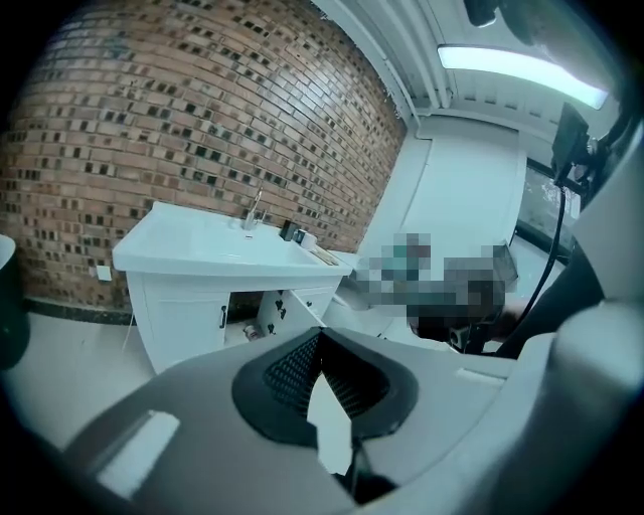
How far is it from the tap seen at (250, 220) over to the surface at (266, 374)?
0.885 metres

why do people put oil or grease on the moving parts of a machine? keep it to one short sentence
it cuts down friction so the parts move smoothly and wear out more slowly.

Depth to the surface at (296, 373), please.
0.074 metres

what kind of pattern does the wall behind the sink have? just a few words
brown bricks with scattered darker ones

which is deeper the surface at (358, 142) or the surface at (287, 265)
The surface at (358, 142)

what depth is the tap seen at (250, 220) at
0.811 metres

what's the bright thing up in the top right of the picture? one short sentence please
it's a long ceiling light that's switched on.

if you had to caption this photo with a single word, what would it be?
washroom

